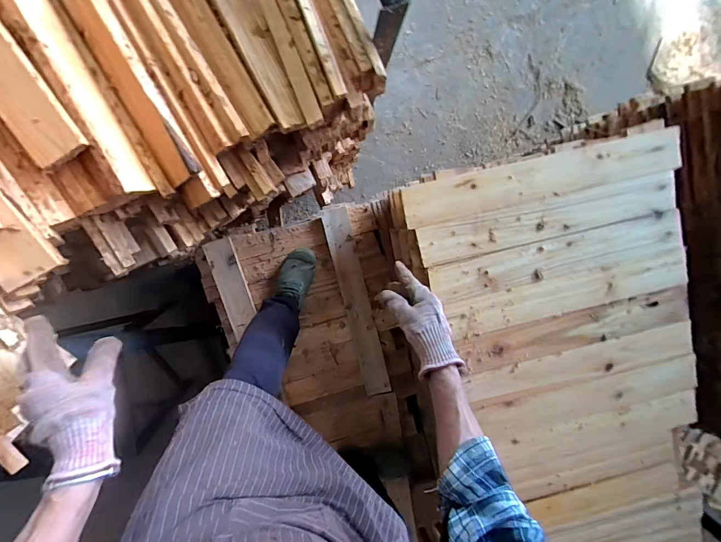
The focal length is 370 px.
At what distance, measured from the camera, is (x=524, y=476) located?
0.744 meters

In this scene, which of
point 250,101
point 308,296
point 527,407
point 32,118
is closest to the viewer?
point 32,118

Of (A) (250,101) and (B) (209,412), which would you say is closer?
(B) (209,412)

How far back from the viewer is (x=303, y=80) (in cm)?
63.3

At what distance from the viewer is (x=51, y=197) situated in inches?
22.75

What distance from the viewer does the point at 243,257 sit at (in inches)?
40.75

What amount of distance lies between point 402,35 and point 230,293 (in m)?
1.895

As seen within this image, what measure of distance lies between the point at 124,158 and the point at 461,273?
23.09 inches

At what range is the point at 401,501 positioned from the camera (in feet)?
3.740

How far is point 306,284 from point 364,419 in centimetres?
45.9

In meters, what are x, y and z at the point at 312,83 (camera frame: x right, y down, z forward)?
(-0.081, -0.312, 0.624)

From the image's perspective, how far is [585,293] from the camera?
2.306 feet

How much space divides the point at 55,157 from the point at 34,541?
47.3 centimetres

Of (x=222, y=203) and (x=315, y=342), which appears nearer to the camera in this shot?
(x=222, y=203)

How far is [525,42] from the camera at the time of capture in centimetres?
230.5

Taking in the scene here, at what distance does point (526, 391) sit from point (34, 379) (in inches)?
29.23

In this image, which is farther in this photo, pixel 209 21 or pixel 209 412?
pixel 209 21

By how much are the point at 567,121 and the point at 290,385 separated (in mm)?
2359

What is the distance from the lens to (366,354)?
1099mm

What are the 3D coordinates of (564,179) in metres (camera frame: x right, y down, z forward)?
(0.364, -0.164, 0.669)

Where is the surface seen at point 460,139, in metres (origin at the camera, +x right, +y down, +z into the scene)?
(0.612, -0.803, 2.289)

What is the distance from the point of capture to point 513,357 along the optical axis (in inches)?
27.76

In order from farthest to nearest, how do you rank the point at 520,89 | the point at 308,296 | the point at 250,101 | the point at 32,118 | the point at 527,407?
the point at 520,89, the point at 308,296, the point at 527,407, the point at 250,101, the point at 32,118
